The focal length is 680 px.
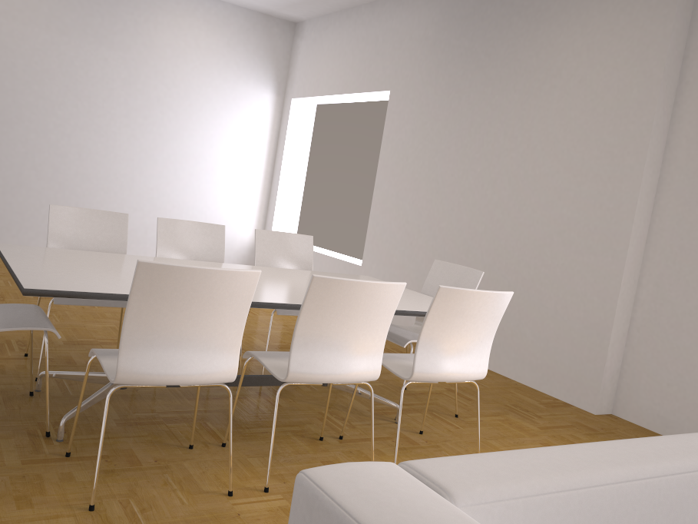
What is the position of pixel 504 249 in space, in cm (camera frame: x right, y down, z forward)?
(131, -11, 578)

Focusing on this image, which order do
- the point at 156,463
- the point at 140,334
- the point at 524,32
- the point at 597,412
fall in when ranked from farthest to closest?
1. the point at 524,32
2. the point at 597,412
3. the point at 156,463
4. the point at 140,334

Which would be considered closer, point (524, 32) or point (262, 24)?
point (524, 32)

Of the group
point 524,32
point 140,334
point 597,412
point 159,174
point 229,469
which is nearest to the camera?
point 140,334

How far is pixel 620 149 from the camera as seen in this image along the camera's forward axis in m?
4.92

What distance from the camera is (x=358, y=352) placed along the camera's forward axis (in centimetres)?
296

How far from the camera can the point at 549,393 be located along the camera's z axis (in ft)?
17.3

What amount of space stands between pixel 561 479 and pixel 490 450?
2.77 m

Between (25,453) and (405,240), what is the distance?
466cm

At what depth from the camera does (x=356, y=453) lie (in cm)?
341

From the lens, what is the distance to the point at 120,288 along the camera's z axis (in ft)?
9.36

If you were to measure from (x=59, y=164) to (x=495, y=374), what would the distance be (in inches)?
223

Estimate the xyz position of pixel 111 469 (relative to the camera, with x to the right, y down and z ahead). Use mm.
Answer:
(-976, 851, 2786)

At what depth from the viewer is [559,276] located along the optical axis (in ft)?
17.3

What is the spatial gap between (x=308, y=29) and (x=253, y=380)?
6469mm

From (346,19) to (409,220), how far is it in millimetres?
2942

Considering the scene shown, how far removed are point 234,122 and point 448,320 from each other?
6667 millimetres

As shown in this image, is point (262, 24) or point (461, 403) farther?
point (262, 24)

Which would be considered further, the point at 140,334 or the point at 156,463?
the point at 156,463

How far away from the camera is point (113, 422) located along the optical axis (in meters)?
3.27

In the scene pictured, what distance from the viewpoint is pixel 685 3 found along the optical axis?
4690 millimetres

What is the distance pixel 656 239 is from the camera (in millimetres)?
4830

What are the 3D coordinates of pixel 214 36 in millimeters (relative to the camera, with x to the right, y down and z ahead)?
(-1755, -2941, 8811)
